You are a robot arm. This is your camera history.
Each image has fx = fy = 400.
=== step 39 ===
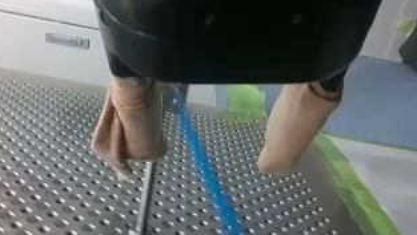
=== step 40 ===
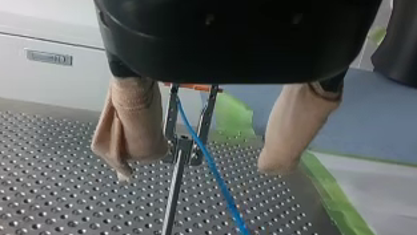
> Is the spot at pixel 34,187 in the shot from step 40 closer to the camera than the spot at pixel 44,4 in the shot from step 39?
yes
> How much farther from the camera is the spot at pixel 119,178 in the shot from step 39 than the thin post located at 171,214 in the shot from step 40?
0.082 meters
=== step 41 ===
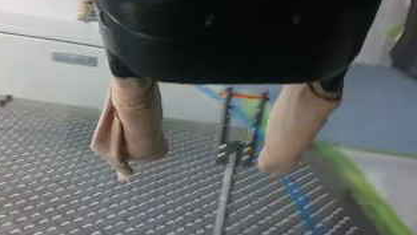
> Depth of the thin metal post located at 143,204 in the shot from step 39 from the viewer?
around 0.302 meters
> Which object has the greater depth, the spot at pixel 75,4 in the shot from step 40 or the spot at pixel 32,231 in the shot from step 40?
the spot at pixel 75,4 in the shot from step 40
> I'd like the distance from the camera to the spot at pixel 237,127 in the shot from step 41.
around 0.765 meters
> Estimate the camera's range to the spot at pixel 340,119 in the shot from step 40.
around 0.917 meters
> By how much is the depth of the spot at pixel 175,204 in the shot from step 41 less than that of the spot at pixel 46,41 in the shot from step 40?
0.613 meters
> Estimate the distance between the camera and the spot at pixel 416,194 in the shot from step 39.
around 0.539 meters
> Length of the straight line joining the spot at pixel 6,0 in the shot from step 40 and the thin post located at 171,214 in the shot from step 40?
around 1.156 meters
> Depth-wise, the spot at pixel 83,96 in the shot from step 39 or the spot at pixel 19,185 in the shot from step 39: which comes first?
the spot at pixel 19,185 in the shot from step 39
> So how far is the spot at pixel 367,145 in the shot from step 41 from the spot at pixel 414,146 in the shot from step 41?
around 0.111 meters
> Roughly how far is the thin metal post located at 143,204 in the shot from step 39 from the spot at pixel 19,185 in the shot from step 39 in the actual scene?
around 0.123 meters
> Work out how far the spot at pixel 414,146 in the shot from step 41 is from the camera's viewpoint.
around 0.843 meters
